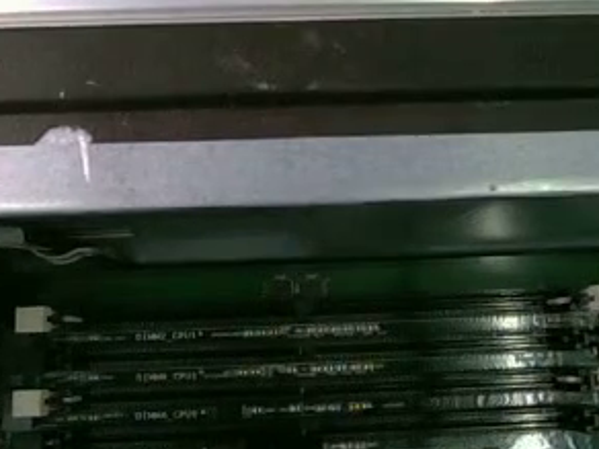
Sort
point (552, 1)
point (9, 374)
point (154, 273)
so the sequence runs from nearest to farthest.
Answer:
point (9, 374)
point (154, 273)
point (552, 1)

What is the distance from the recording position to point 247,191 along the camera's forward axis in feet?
0.261

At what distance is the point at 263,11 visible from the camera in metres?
0.261

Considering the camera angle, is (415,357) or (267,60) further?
(415,357)

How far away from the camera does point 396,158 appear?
8.1 centimetres

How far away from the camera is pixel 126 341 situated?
22.0 centimetres

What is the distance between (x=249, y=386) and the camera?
22.3 cm

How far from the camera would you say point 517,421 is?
22.9 cm

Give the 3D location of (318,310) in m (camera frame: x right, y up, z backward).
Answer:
(0.005, -0.023, -0.228)

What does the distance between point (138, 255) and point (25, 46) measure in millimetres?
147

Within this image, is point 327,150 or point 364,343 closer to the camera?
point 327,150

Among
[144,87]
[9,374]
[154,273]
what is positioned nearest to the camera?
[144,87]

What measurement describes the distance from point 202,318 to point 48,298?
43 mm

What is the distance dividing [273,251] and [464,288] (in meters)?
0.054

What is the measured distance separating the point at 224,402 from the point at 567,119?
0.157 m

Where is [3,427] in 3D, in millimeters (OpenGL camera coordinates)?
(-78, -53, -212)

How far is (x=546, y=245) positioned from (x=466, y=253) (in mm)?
23

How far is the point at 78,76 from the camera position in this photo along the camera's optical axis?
7.7 centimetres

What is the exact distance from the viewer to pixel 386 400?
226 millimetres

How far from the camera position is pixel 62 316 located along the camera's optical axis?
0.214 meters

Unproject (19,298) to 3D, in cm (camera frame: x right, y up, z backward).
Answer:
(-7.7, -2.0, -22.0)

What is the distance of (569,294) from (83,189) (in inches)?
7.19

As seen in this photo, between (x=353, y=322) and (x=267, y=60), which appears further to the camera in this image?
(x=353, y=322)
